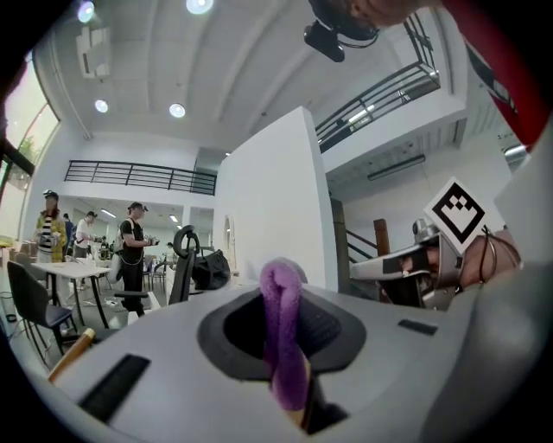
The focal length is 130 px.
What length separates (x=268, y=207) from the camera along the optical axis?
1.026 meters

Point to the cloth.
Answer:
(282, 333)

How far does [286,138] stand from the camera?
0.898 metres

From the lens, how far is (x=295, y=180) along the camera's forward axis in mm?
785

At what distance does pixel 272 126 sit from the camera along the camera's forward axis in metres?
1.109

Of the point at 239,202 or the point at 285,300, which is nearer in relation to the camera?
the point at 285,300

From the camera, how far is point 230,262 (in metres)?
1.596

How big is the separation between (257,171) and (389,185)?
2.818 meters

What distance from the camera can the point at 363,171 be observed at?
2.499m

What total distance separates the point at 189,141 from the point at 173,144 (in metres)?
0.602

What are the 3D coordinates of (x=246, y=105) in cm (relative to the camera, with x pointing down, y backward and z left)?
(-389.8, -353.0, 106.3)

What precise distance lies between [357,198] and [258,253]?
2843 mm

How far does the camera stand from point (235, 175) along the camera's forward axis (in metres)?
2.032

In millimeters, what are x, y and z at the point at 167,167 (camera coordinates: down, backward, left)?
(-1682, -3230, 3515)

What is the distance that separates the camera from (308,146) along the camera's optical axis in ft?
2.303

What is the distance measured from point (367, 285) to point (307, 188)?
275.6 centimetres

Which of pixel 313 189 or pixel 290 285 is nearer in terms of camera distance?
pixel 290 285

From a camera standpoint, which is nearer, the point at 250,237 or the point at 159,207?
the point at 250,237
